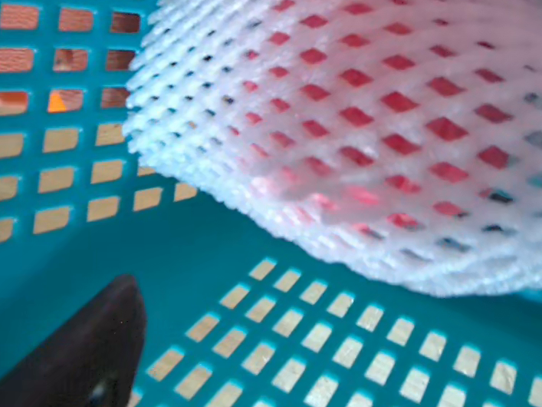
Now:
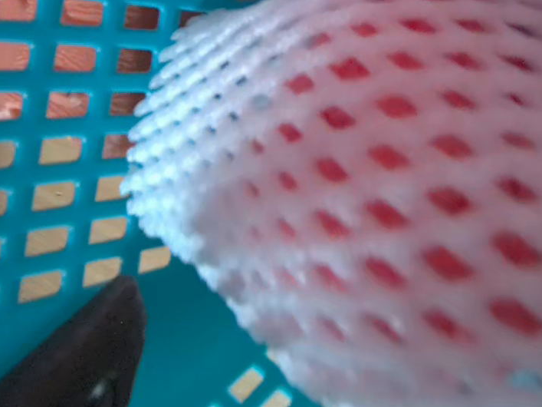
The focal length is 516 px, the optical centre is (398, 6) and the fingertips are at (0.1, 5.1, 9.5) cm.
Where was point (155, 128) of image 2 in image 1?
[152, 74]
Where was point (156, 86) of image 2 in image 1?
[148, 43]
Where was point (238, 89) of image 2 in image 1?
[231, 22]
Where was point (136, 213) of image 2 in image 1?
[137, 149]
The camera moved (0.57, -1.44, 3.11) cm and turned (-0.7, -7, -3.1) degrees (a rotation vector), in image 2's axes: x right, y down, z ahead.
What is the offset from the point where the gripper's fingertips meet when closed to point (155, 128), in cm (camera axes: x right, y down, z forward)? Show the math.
In image 1: (152, 74)
Lens distortion: small
Without the rotation = (152, 74) rotated by (0.7, 7, 3.1) degrees = (223, 53)
Shift in y = 53 - 128 = -75 px
Pixels from centre = 53 - 6 = 47 px
Depth = (focal length × move down - pixels from centre × move ahead) / shift = (516 × (-1.44) - 47 × 3.11) / (-75) = (-743.04 - 146.17) / (-75) = -889.21 / (-75) = 11.9 cm
Right of the camera ≈ -5.6 cm
Down from the camera ≈ 2.6 cm
Offset = (right, down, depth) - fingertips = (-5.6, 2.6, 11.9) - (0.1, 5.1, 9.5) = (-5.7, -2.5, 2.4) cm
Between the fingers? no
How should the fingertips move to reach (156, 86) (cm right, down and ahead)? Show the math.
In image 1: (148, 43)
Lens distortion: small
Without the rotation = (148, 43) rotated by (0.7, 7, 3.1) degrees = (221, 24)
Shift in x = 221 - 156 = 65 px
Pixels from centre = 221 - 398 = -177 px
Depth = (focal length × move right - pixels from centre × move ahead) / shift = (516 × 0.57 - (-177) × 3.11) / 65 = (294.12 - (-550.47)) / 65 = 844.59 / 65 = 13.0 cm
Right of the camera = (x - centre x) × depth / focal length = (156 - 398) × 13.0 / 516 = -6.1 cm
Down from the camera = (y - centre y) × depth / focal length = (86 - 6) × 13.0 / 516 = 2.0 cm
Offset = (right, down, depth) - fingertips = (-6.1, 2.0, 13.0) - (0.1, 5.1, 9.5) = (-6.2, -3.1, 3.5) cm
Between the fingers? no
